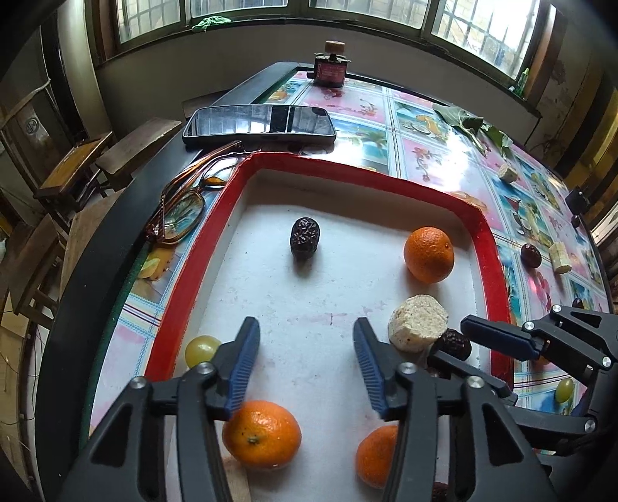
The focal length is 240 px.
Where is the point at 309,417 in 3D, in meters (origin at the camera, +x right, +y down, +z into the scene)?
(0.001, 0.082, 0.106)

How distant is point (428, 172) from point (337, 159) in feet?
0.341

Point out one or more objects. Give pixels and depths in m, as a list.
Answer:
- orange (262, 435): 0.075 m

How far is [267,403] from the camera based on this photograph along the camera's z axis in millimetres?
92

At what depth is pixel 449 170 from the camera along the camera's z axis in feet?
0.772

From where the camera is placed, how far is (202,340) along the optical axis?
0.344 ft

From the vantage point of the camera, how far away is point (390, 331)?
5.05 inches

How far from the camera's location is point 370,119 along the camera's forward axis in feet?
0.906

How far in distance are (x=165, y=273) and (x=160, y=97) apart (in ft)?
4.778

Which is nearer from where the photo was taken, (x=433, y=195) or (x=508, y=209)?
(x=433, y=195)

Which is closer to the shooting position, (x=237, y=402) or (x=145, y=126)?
(x=237, y=402)

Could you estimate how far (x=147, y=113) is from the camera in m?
1.020

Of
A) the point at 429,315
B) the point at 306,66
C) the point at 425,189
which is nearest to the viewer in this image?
the point at 429,315

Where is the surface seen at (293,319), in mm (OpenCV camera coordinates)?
(-7, 33, 133)

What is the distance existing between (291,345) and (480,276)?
15.2 centimetres

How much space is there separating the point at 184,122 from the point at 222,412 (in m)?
1.366

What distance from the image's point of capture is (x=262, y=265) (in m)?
0.149

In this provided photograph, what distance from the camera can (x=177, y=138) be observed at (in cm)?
21.6
